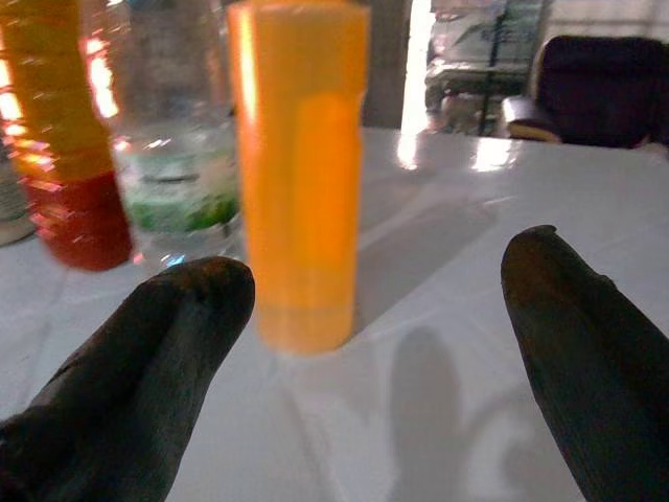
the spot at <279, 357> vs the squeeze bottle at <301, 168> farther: spot at <279, 357>
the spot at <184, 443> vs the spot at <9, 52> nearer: spot at <184, 443>
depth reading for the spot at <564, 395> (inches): 2.9
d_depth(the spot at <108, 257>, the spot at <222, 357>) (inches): 6.9
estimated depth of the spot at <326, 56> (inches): 5.5
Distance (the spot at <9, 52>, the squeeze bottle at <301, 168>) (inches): 6.4
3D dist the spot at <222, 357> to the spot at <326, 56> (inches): 4.1
